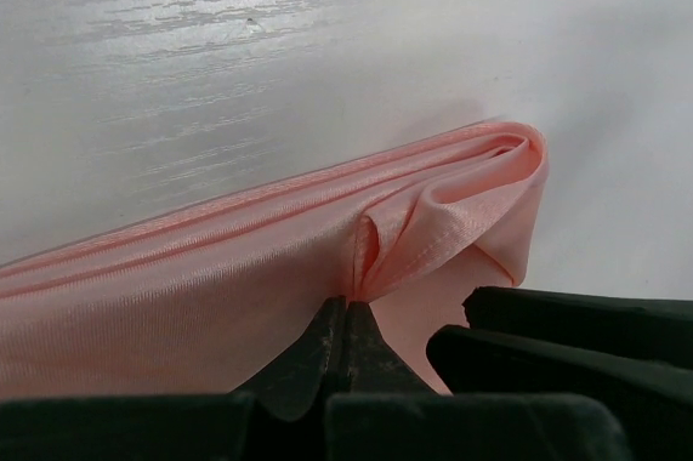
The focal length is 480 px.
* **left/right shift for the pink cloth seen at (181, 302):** 3.9 centimetres left.
